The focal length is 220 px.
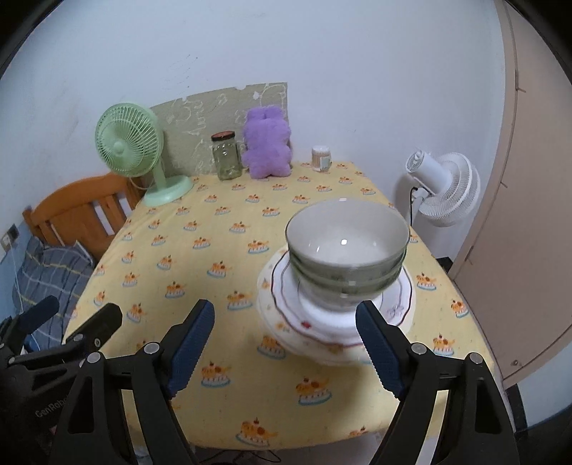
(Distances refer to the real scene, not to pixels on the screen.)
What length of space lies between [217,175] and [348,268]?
61.1 cm

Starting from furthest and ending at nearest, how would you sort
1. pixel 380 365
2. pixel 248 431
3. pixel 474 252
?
pixel 474 252
pixel 248 431
pixel 380 365

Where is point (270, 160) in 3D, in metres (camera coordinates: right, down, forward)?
(-0.038, -0.233, 0.578)

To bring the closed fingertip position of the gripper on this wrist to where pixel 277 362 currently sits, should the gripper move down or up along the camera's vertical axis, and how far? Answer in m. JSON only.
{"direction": "down", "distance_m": 0.102}

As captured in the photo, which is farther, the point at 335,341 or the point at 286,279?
the point at 286,279

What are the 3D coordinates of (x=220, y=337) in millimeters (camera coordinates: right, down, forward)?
(-84, 121, 263)

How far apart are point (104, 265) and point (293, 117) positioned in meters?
0.66

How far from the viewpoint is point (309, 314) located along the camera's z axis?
0.832 feet

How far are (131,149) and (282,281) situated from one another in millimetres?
475

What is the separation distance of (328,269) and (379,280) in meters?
0.05

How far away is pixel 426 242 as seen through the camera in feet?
3.45

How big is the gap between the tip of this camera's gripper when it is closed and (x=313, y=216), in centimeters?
14.3

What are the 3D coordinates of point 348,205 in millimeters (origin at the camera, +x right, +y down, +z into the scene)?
(77, -48, 254)

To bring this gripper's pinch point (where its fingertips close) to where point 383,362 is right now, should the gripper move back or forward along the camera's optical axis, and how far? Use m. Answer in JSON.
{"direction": "back", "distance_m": 0.055}

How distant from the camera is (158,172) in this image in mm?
556

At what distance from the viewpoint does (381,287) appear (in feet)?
0.62

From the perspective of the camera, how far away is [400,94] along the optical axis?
1.814 feet

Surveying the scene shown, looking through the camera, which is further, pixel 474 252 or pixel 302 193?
pixel 474 252

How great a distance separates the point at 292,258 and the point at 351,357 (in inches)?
4.71

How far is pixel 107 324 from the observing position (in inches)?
3.73

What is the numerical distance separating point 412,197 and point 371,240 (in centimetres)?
55.9

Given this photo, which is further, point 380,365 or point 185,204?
point 185,204

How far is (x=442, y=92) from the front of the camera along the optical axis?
0.52m

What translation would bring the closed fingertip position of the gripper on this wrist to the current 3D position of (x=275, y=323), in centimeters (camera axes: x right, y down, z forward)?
(-1.1, 5.1, 10.5)

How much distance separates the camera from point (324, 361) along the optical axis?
7.79 inches

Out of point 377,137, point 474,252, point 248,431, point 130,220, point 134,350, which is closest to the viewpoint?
point 248,431

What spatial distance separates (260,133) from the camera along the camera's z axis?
0.56 m
